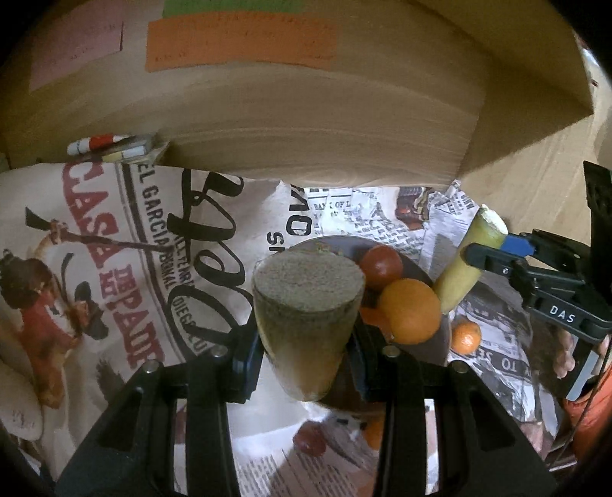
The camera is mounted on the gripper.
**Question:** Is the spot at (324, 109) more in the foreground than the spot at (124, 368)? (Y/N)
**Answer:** N.

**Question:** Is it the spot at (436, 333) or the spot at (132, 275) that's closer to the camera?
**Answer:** spot at (132, 275)

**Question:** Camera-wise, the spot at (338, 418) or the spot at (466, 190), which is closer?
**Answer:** spot at (338, 418)

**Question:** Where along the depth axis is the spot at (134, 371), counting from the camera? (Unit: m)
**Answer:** 0.139

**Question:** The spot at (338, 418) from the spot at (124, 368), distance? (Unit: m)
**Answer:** 0.188

